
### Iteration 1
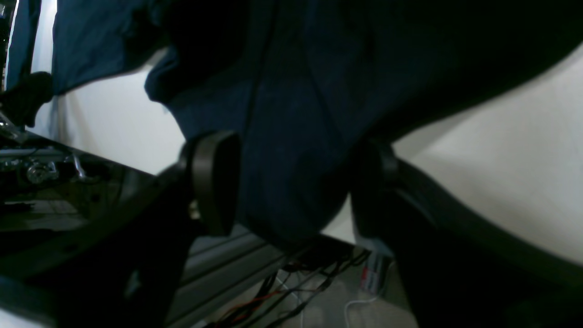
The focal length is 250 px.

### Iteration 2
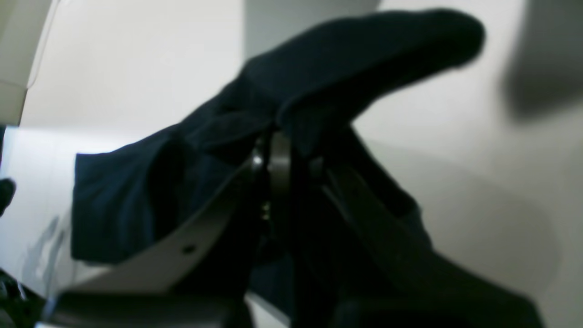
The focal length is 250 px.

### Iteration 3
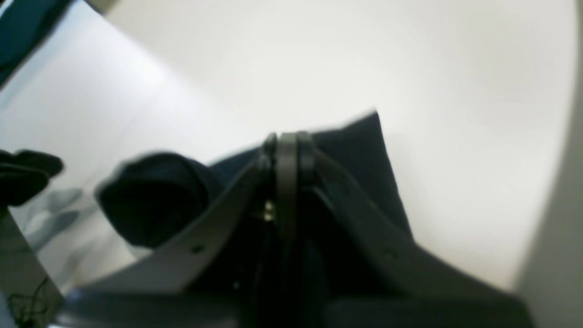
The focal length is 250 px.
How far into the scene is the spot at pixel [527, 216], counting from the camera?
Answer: Approximately 183 mm.
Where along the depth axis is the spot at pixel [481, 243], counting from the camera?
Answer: The spot at pixel [481, 243] sits about 186 mm away.
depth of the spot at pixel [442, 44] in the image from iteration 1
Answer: Close to 95 mm.
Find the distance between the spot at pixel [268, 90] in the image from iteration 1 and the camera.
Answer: 142 mm.
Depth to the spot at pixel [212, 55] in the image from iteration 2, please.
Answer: It's about 279 mm away.
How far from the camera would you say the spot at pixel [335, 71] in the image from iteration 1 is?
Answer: It's roughly 120 mm from the lens.
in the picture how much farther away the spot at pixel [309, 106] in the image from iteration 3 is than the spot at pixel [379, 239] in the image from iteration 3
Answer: The spot at pixel [309, 106] in the image from iteration 3 is 196 mm farther back.
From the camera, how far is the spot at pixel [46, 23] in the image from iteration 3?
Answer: Depth: 450 mm.
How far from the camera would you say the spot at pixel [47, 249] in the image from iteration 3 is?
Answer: 298 mm or so.
